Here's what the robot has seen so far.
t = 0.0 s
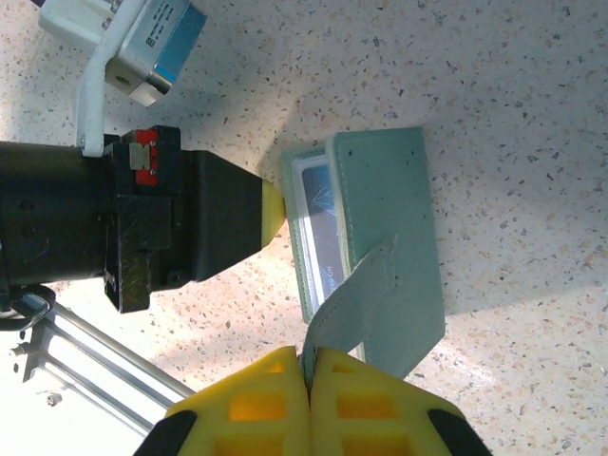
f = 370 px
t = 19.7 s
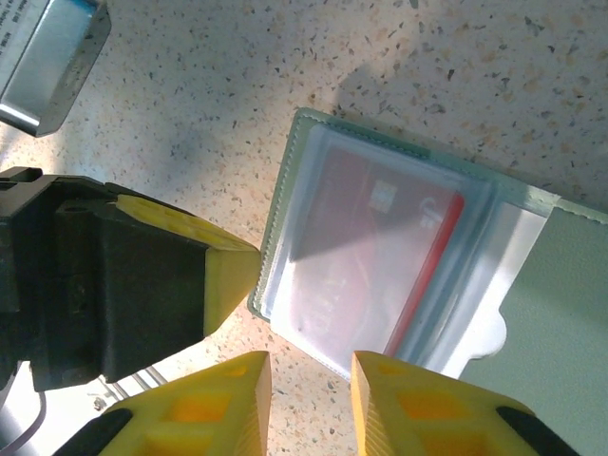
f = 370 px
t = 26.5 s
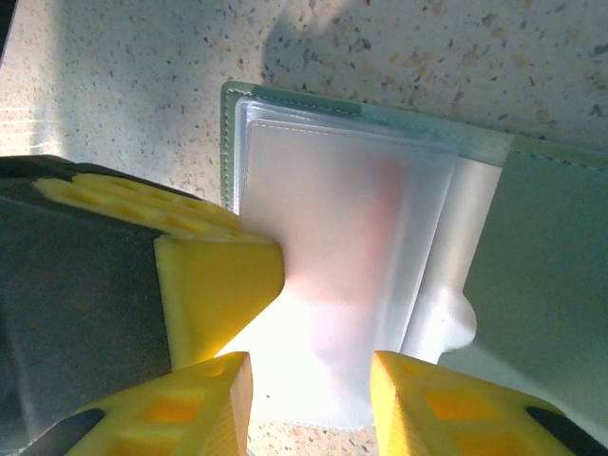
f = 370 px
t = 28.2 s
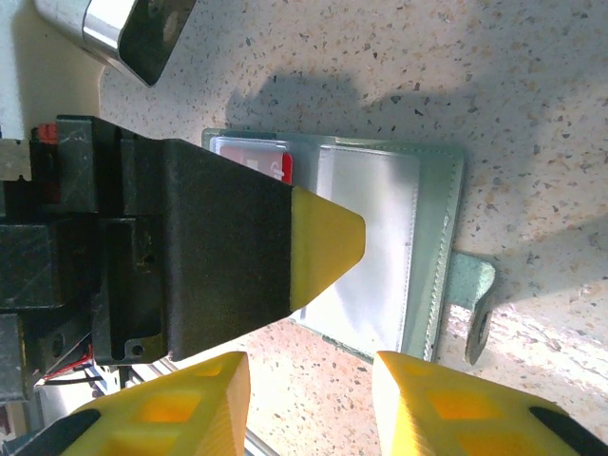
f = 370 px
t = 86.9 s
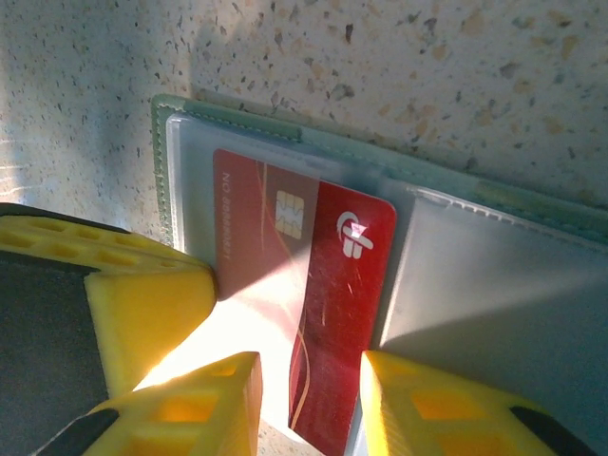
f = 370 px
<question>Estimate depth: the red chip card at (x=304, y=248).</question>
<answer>9.5cm</answer>
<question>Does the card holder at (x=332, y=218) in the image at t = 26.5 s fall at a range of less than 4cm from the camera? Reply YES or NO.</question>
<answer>NO</answer>
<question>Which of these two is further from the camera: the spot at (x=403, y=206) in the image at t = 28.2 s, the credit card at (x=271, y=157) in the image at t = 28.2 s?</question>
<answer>the credit card at (x=271, y=157) in the image at t = 28.2 s</answer>
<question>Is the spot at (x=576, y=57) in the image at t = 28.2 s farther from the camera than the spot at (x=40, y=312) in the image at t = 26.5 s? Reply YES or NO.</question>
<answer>YES</answer>
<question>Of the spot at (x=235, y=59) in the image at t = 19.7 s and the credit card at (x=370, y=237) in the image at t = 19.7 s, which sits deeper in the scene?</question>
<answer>the spot at (x=235, y=59) in the image at t = 19.7 s</answer>
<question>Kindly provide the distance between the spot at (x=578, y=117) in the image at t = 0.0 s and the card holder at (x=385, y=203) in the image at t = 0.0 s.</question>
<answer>10.2cm</answer>
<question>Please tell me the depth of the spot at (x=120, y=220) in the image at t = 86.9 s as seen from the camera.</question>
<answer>17.9cm</answer>
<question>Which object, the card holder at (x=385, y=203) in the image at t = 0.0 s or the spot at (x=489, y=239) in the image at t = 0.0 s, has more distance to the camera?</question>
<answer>the spot at (x=489, y=239) in the image at t = 0.0 s</answer>
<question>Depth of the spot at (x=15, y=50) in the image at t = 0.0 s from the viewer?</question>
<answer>27.1cm</answer>
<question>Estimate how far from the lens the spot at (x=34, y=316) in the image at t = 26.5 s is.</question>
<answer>7.6cm</answer>
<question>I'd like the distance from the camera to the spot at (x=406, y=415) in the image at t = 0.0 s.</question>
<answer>6.1cm</answer>
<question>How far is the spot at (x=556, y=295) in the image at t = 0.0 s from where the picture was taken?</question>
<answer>18.4cm</answer>
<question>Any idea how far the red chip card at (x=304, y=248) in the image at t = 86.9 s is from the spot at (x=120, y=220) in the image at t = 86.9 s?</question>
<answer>12.3cm</answer>
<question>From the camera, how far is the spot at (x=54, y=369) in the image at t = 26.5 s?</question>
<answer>7.9cm</answer>
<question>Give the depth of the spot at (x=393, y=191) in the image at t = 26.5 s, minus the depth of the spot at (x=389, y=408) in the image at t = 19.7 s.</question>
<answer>3.5cm</answer>
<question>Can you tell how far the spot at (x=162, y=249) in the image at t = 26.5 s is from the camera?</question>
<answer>7.6cm</answer>
